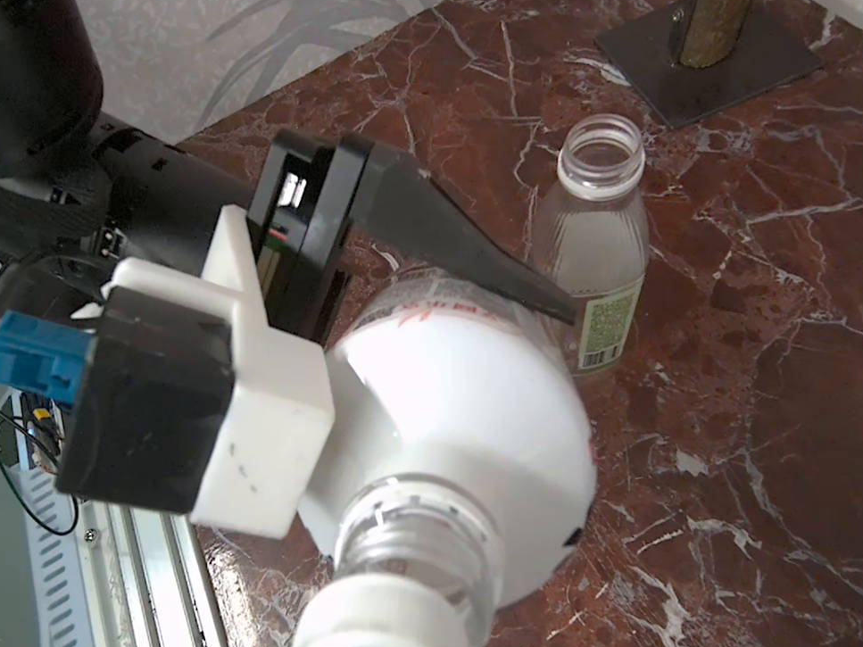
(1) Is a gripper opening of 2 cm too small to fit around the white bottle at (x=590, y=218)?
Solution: yes
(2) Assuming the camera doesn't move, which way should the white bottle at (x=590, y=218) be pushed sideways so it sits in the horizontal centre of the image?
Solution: left
